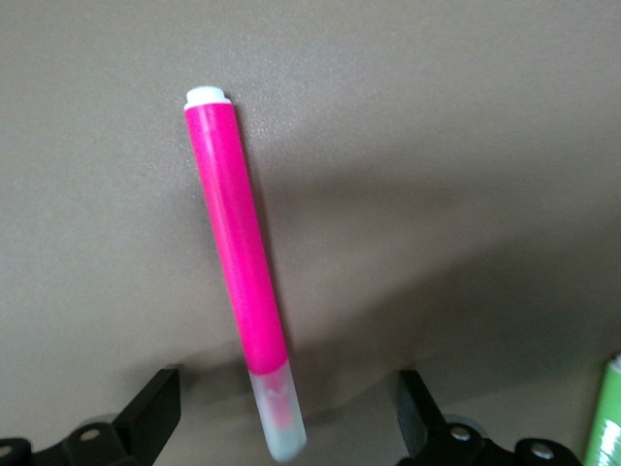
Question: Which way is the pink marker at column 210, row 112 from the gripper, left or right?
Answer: left

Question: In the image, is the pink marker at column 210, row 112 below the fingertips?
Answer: no

